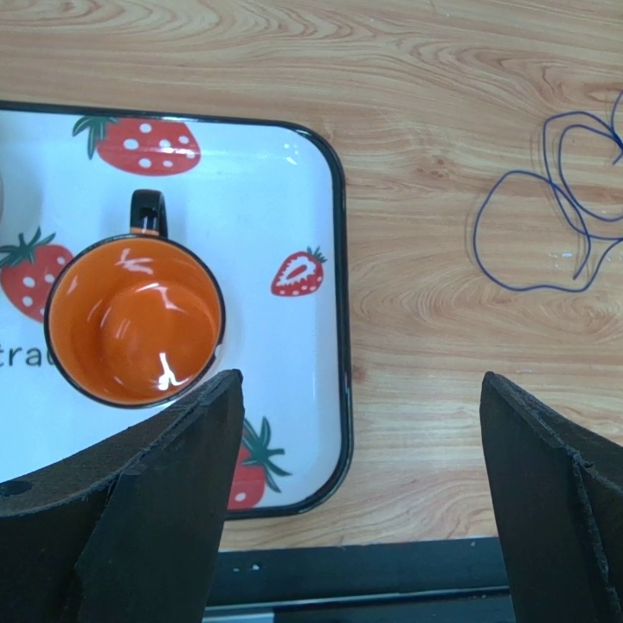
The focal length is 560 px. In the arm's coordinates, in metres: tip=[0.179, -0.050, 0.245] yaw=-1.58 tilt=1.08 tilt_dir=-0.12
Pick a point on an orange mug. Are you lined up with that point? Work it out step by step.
Orange mug: pixel (134, 321)
Spot straight below the gripper: (286, 411)
Gap right in the picture ≈ -0.099 m
Gap up in the picture ≈ 0.054 m
Picture right, in the arm's axes = (cos(yaw), sin(yaw)) = (cos(-1.58), sin(-1.58)) = (-0.009, -1.000)
Picture up, in the arm's axes = (-sin(yaw), cos(yaw)) = (1.000, -0.009)
Move = gap right × picture right + gap up × picture up = -0.099 × (-0.009, -1.000) + 0.054 × (1.000, -0.009) = (0.055, 0.099) m
Target = tip + move = (0.179, -0.050) + (0.055, 0.099) = (0.234, 0.049) m
Length of the move = √(0.055² + 0.099²) = 0.113 m
Lined up (within 0.02 m)? 0.113 ≥ 0.02, so no
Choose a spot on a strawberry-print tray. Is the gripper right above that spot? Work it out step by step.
Strawberry-print tray: pixel (193, 149)
Spot straight below the gripper: (286, 411)
Gap right in the picture ≈ -0.072 m
Gap up in the picture ≈ 0.177 m
Picture right, in the arm's axes = (cos(yaw), sin(yaw)) = (cos(-1.58), sin(-1.58)) = (-0.009, -1.000)
Picture up, in the arm's axes = (-sin(yaw), cos(yaw)) = (1.000, -0.009)
Move = gap right × picture right + gap up × picture up = -0.072 × (-0.009, -1.000) + 0.177 × (1.000, -0.009) = (0.178, 0.070) m
Target = tip + move = (0.179, -0.050) + (0.178, 0.070) = (0.357, 0.020) m
Length of the move = √(0.178² + 0.070²) = 0.191 m
Lined up (within 0.02 m)? 0.191 ≥ 0.02, so no
